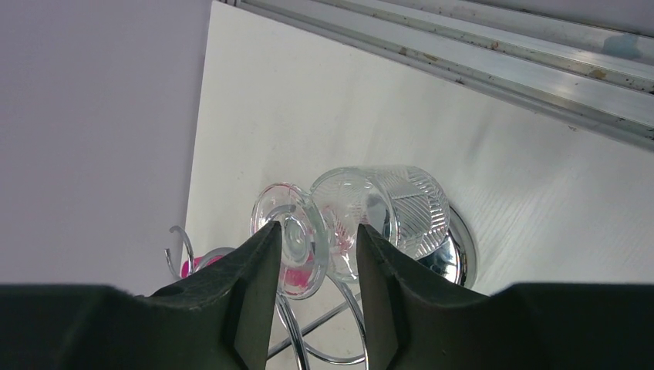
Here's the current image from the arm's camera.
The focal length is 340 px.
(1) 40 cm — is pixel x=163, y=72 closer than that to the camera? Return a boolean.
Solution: false
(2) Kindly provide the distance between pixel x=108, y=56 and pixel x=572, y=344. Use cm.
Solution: 66.0 cm
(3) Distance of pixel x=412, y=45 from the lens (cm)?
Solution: 36.2 cm
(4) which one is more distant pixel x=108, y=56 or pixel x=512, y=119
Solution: pixel x=108, y=56
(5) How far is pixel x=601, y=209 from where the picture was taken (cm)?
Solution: 26.5 cm
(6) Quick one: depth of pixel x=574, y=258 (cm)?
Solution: 28.1 cm
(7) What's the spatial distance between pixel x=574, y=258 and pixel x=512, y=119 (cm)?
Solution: 13.0 cm
